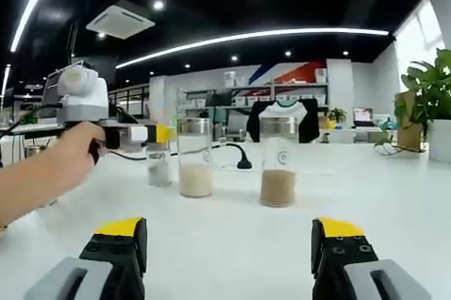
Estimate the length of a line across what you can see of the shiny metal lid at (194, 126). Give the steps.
Physical span ≈ 5.0 cm
Opposite edges: (177, 126), (210, 126)
Span in the image = 210 - 177 = 33 px
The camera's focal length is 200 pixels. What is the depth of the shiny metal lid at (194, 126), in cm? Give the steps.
Depth = focal length · physical span / span in the image = 200 · 5.0 / 33 = 30.3 cm
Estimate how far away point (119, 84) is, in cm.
520.4
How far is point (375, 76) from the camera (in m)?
3.953
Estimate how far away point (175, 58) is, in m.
5.128
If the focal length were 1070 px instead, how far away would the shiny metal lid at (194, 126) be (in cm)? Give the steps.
Depth = focal length · physical span / span in the image = 1070 · 5.0 / 33 = 162.1 cm
